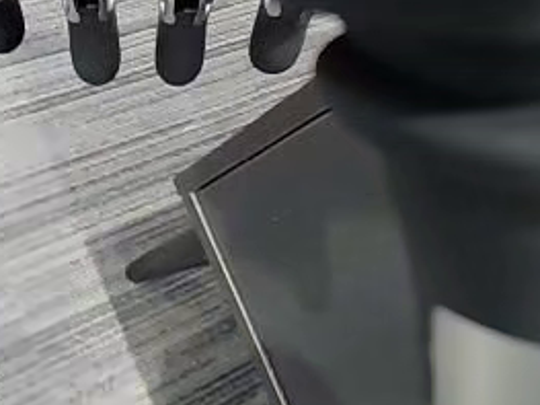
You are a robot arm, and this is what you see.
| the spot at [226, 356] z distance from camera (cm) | 67.0 |
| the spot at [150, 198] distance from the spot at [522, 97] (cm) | 61.3 |
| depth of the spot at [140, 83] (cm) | 68.2 |
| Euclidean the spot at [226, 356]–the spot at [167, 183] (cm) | 18.9 |
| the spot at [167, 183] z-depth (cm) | 67.6 |
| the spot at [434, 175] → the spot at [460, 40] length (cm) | 1.6 |
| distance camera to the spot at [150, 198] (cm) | 66.1 |
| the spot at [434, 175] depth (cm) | 7.5 |
